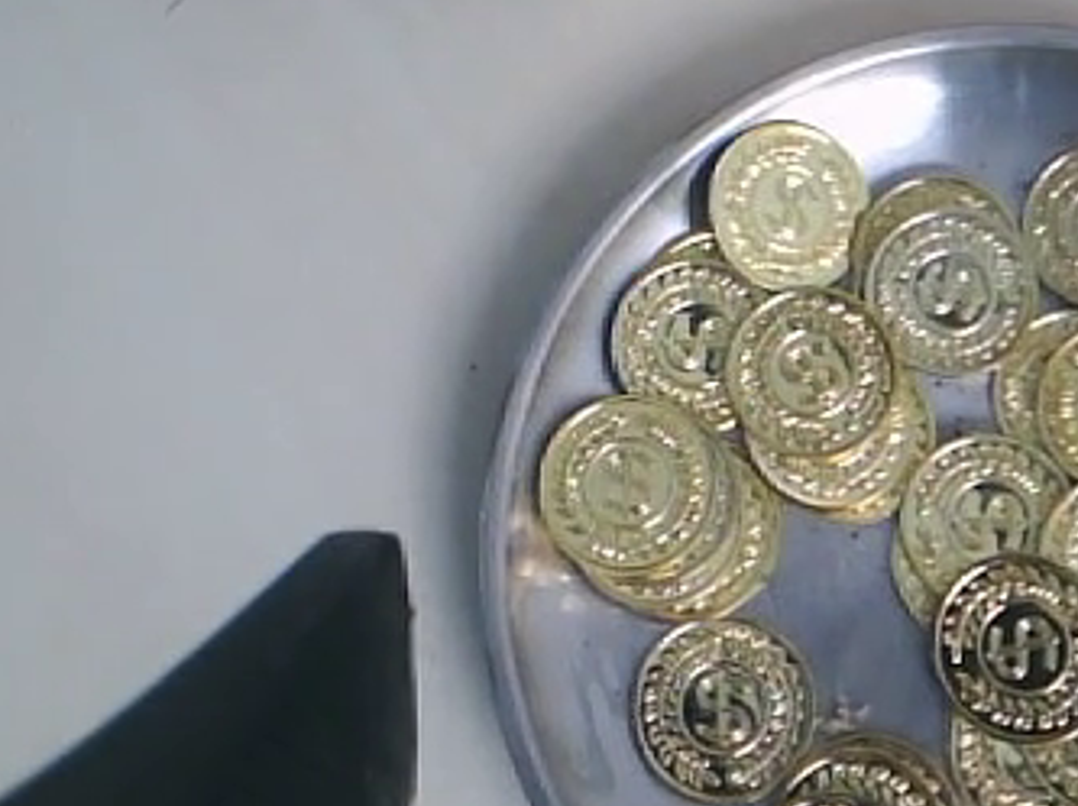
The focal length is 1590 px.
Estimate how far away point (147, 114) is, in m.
0.34
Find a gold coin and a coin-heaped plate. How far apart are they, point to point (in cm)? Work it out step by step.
Gold coin: at (785, 182), depth ≈ 32.3 cm
Coin-heaped plate: at (988, 101), depth ≈ 32.8 cm
Offset across the image ≈ 4.5 cm
Depth offset = 32.8 - 32.3 = 0.5 cm
Distance = sqrt(offset across the image^2 + depth offset^2) = sqrt(4.5^2 + 0.5^2) = 4.5 cm
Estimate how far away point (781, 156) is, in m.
0.32
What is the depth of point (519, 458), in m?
0.31
